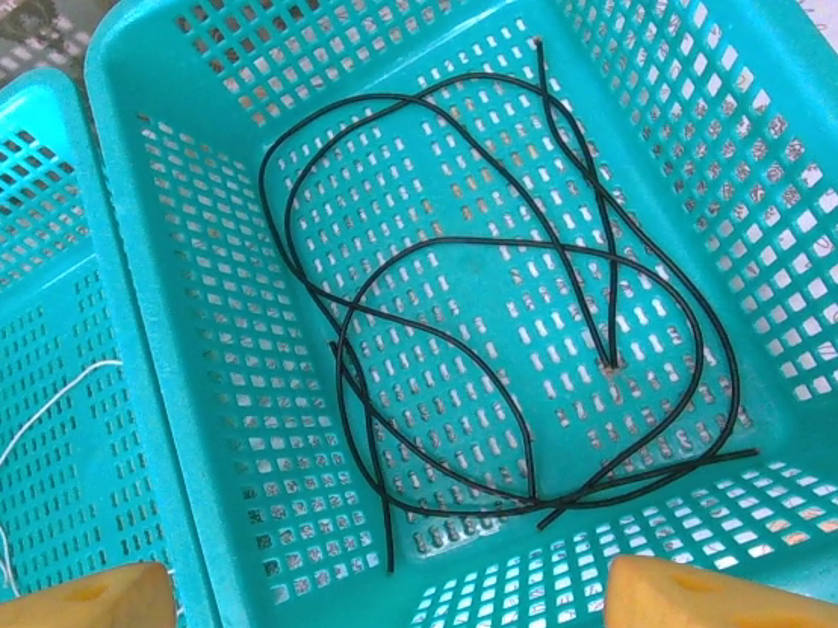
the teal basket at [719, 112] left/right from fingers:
Right: 0.130 metres.
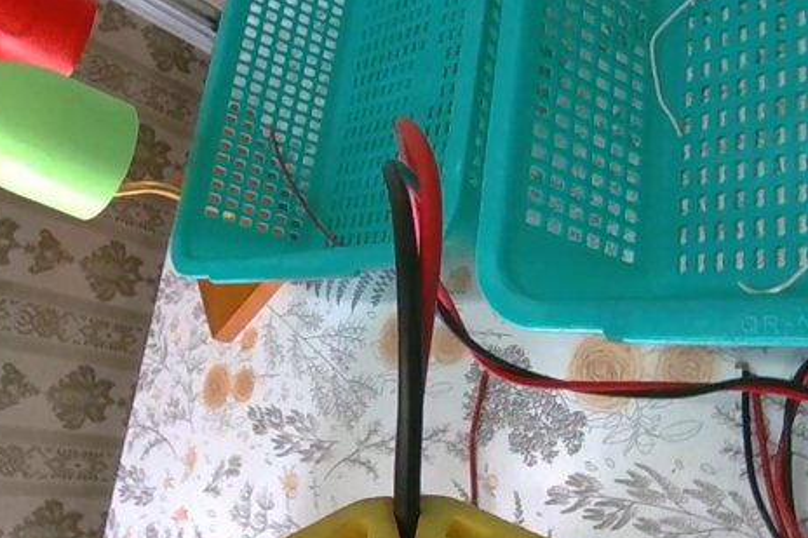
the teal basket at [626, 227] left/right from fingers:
Right: 0.116 metres.
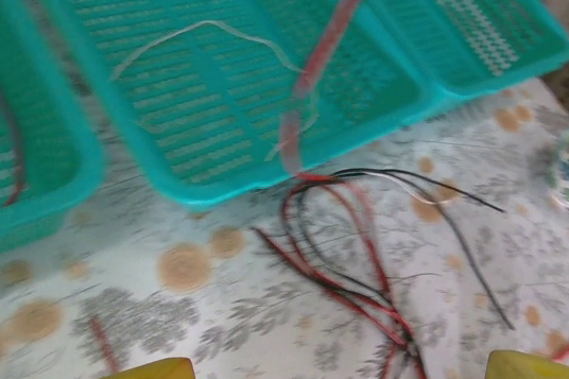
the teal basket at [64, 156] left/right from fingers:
Left: 0.179 metres.
